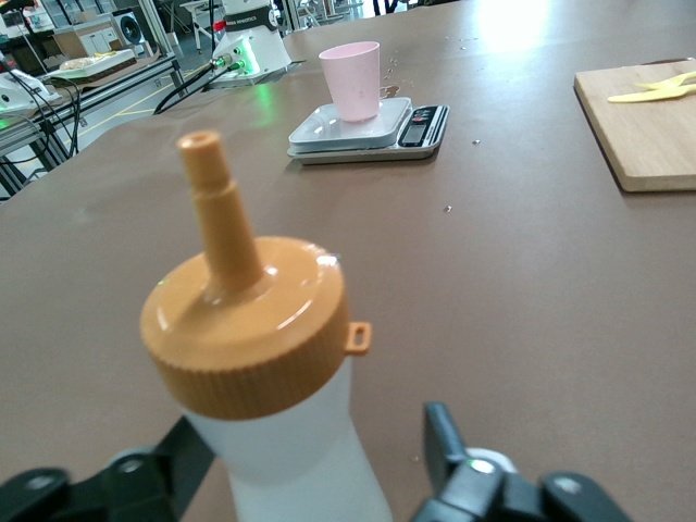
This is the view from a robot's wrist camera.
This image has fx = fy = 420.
closer: the spot at (604,372) or the spot at (151,461): The spot at (151,461)
measured depth of the spot at (314,427): 0.110 m
the spot at (237,280)/the spot at (132,239) farther from lens: The spot at (132,239)
the spot at (443,277)-the spot at (220,303) closer to camera: The spot at (220,303)
